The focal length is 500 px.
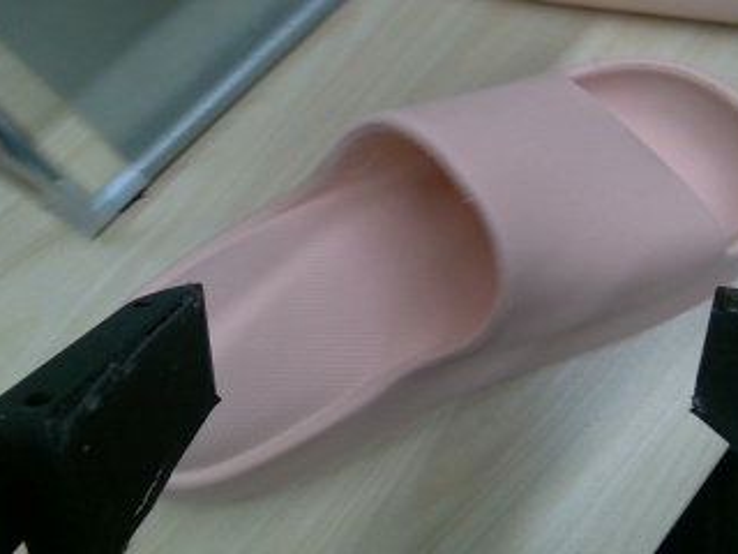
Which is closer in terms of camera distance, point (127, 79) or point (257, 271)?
point (257, 271)

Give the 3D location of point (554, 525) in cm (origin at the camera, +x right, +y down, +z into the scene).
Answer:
(6.7, 8.9, 17.4)

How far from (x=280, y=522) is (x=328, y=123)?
0.558 ft

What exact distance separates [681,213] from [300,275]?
0.141m

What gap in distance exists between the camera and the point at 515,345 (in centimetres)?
17.3

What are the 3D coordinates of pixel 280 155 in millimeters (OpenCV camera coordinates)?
(-40, -56, 234)

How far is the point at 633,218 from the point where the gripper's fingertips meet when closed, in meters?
0.089

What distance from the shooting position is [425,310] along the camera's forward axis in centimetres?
19.3

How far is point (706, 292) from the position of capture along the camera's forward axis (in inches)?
7.18

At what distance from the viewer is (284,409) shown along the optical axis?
0.186 m

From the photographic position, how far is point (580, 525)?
6.78 inches

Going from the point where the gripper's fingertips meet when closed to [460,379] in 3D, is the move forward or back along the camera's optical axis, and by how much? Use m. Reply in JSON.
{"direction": "forward", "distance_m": 0.070}

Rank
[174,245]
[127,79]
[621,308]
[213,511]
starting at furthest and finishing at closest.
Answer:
[127,79]
[174,245]
[213,511]
[621,308]

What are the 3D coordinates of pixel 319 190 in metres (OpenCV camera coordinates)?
(-0.020, -0.036, 0.209)

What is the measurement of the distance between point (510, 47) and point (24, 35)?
9.68 inches

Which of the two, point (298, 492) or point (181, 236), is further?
point (181, 236)

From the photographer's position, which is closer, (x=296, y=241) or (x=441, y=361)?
(x=441, y=361)

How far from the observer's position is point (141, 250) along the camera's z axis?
0.229 m

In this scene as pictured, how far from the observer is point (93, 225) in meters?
0.227

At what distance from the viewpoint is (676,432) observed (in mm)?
175

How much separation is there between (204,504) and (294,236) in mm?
107

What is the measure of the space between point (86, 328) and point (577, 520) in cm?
21.1

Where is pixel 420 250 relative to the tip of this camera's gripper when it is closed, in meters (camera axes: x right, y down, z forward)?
(0.002, -0.018, 0.086)

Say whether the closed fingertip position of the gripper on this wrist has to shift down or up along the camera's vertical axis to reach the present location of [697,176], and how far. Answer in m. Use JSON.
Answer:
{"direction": "up", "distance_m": 0.049}

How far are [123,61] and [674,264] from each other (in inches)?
10.43

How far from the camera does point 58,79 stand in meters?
0.258

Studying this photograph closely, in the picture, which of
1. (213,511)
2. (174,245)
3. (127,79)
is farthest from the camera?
(127,79)
